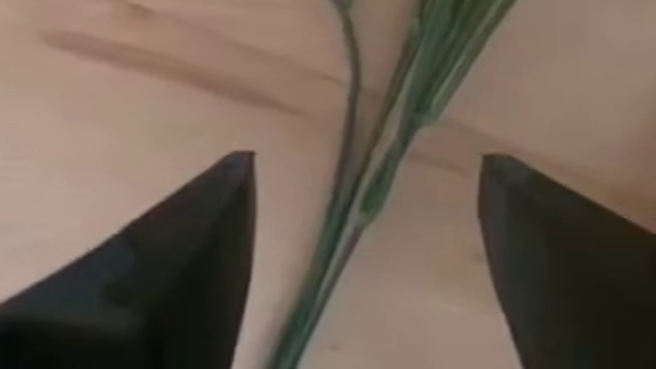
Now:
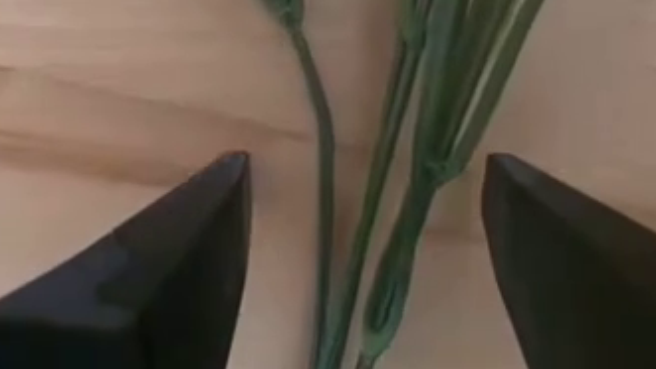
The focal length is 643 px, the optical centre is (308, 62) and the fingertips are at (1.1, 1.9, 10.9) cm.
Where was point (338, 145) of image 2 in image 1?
[362, 88]
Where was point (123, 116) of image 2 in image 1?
[221, 51]
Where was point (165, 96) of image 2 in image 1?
[250, 42]
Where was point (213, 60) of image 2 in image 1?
[285, 23]
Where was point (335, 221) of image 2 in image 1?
[353, 139]
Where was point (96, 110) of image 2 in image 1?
[203, 45]
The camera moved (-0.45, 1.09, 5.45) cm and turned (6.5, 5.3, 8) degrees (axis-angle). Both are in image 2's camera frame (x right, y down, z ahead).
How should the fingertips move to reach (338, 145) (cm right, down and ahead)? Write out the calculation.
Same point in image 1: (362, 88)
Lens distortion: small
With the camera's turn undone = (362, 88) rotated by (-6.5, -5.3, -8) degrees = (311, 158)
Parallax in x = 311 − 338 = -27 px
Pixels from centre = 311 − 308 = 3 px
Depth = (focal length × move right − pixels from centre × move ahead) ÷ parallax = (643 × (-0.45) − 3 × 5.45) ÷ (-27) = (-289.35 − 16.35) ÷ (-27) = -305.7 ÷ (-27) = 11.3 cm
Right of the camera = (x − centre x) × depth ÷ focal length = (338 − 308) × 11.3 ÷ 643 = 0.5 cm
Down from the camera = (y − centre y) × depth ÷ focal length = (145 − 62) × 11.3 ÷ 643 = 1.5 cm
Offset = (right, down, depth) − fingertips = (0.5, 1.5, 11.3) − (1.1, 1.9, 10.9) = (-0.6, -0.4, 0.4) cm
Between the fingers? yes
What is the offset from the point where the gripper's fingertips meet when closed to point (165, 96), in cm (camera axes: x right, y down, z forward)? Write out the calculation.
Same point in image 1: (250, 42)
Lens distortion: small
With the camera's turn undone = (250, 42) rotated by (-6.5, -5.3, -8) degrees = (192, 128)
Parallax in y = 128 − 96 = 32 px
Pixels from centre = 128 − 62 = 66 px
Depth = (focal length × move down − pixels from centre × move ahead) ÷ parallax = (643 × 1.09 − 66 × 5.45) ÷ 32 = (700.87 − 359.7) ÷ 32 = 341.17 ÷ 32 = 10.7 cm
Right of the camera = (x − centre x) × depth ÷ focal length = (165 − 308) × 10.7 ÷ 643 = -2.4 cm
Down from the camera = (y − centre y) × depth ÷ focal length = (96 − 62) × 10.7 ÷ 643 = 0.6 cm
Offset = (right, down, depth) − fingertips = (-2.4, 0.6, 10.7) − (1.1, 1.9, 10.9) = (-3.5, -1.3, -0.2) cm
Between the fingers? maybe
